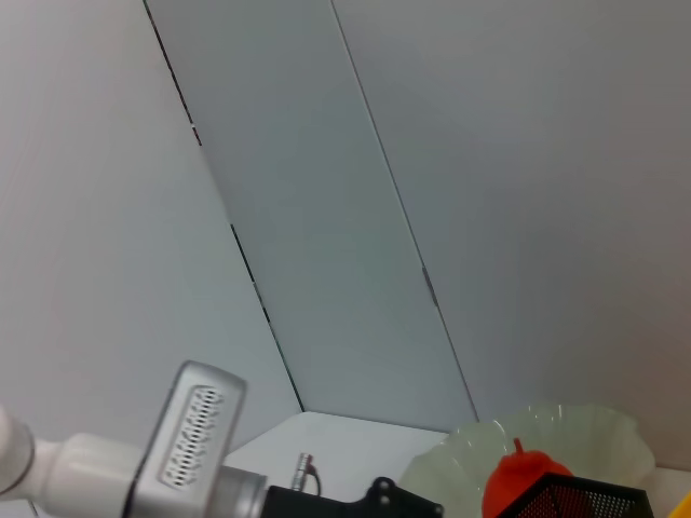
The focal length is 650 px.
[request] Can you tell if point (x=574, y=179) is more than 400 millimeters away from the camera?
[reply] Yes.
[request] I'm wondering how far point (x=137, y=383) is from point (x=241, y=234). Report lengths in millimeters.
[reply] Roughly 269 millimeters.
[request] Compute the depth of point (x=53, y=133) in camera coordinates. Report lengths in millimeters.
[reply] Roughly 906 millimeters.
